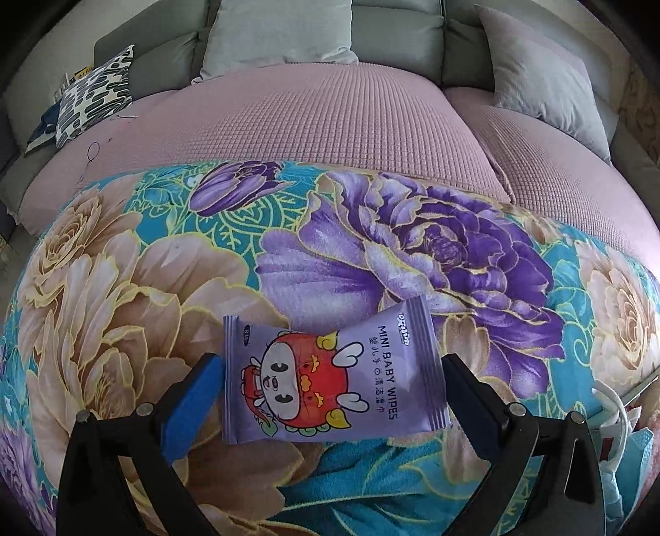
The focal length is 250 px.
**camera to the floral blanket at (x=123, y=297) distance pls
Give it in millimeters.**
130 millimeters

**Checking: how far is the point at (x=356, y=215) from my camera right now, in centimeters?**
16.0 centimeters

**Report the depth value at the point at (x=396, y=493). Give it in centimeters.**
8.3 centimeters

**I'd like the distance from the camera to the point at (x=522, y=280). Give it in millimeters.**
135 millimeters

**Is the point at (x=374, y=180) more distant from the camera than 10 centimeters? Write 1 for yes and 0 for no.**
1

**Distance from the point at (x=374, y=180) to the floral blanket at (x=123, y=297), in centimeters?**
20.3 centimeters

